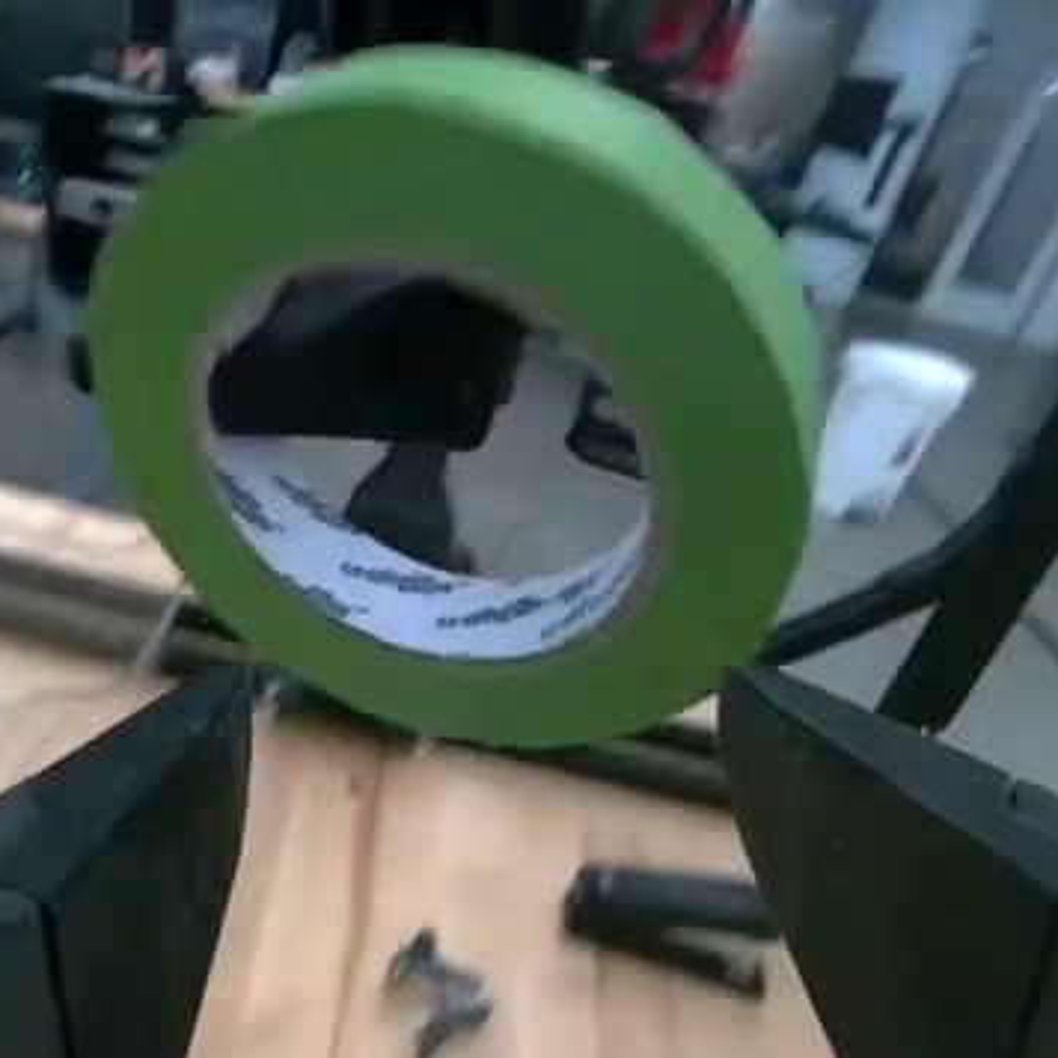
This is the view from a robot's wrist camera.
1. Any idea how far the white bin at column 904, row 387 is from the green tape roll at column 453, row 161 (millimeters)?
About 3698 mm.
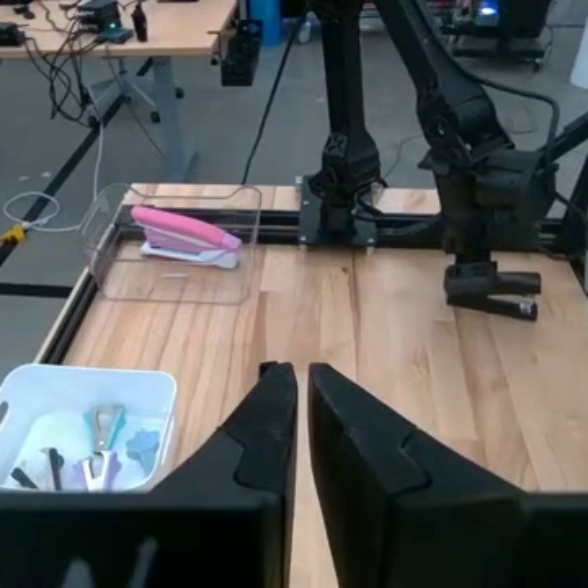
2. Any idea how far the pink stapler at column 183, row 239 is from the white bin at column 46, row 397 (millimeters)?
About 318 mm.
